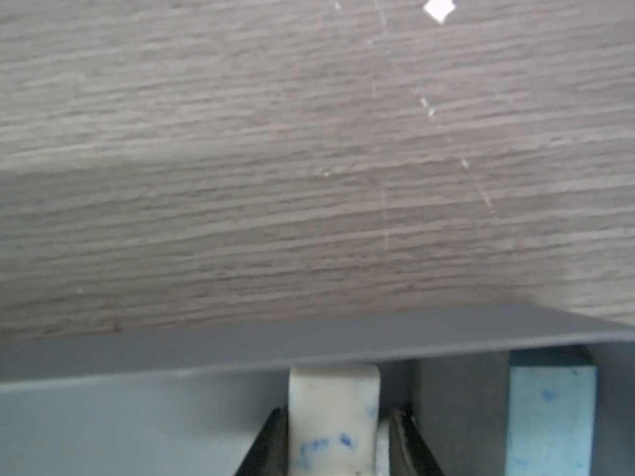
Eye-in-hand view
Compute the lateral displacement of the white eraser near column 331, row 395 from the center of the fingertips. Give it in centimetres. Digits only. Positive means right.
-0.5
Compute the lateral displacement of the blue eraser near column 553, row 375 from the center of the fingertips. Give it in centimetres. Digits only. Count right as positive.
5.3
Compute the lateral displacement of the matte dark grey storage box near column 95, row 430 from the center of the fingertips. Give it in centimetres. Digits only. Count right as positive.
-8.0
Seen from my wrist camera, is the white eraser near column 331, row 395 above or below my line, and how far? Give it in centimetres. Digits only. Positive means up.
1.9
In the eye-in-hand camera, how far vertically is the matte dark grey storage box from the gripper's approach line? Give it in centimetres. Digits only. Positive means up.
-0.9
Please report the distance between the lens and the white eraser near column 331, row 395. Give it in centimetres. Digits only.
8.1
